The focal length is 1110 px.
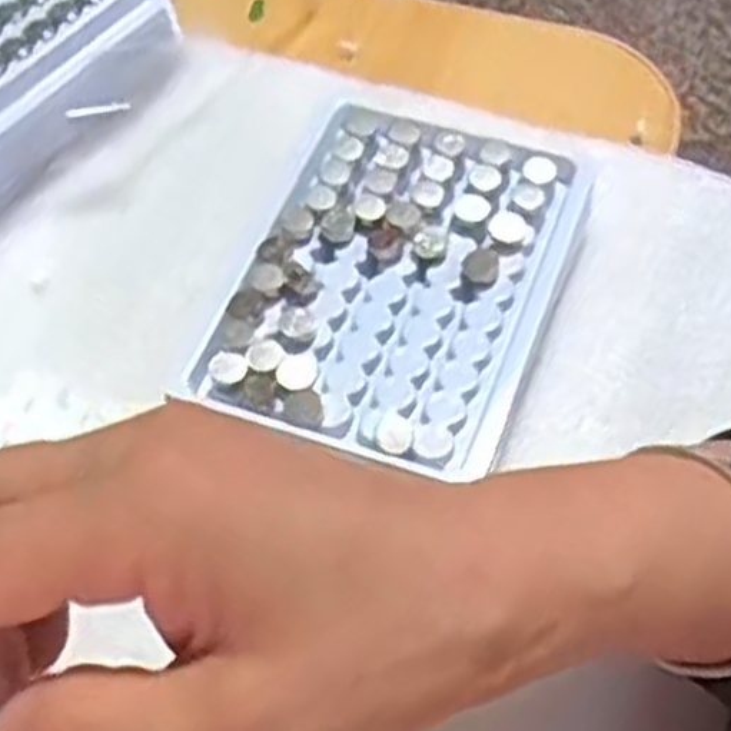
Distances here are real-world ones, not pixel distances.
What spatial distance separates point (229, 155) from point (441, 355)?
0.365 ft

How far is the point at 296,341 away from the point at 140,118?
0.405 feet

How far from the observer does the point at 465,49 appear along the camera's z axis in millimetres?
433

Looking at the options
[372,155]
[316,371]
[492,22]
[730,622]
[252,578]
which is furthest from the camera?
[492,22]

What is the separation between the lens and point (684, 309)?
1.205ft

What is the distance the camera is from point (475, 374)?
32.6 centimetres

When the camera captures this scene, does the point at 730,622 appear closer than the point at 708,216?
Yes

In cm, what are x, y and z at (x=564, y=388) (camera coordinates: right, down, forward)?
(6.1, 0.7, 34.1)

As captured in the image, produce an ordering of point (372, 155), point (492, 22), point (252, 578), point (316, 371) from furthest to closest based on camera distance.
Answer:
point (492, 22) → point (372, 155) → point (316, 371) → point (252, 578)

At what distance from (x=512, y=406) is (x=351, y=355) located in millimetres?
50

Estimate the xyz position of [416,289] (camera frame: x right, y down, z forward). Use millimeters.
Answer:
(16, -23, 344)

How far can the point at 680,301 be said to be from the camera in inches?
14.50

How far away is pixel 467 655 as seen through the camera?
0.208 meters

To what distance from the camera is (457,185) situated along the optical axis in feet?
1.187

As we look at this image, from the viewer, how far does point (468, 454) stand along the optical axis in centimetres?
30.9

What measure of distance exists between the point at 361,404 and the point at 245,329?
42 millimetres

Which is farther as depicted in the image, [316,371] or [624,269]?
[624,269]

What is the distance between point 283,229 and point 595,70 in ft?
0.515

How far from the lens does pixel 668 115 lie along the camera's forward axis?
42.0cm

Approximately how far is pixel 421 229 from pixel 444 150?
0.117ft

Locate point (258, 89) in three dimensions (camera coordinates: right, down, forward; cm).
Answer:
(-3.9, -10.0, 40.7)

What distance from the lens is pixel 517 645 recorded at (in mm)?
214

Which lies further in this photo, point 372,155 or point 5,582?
point 372,155
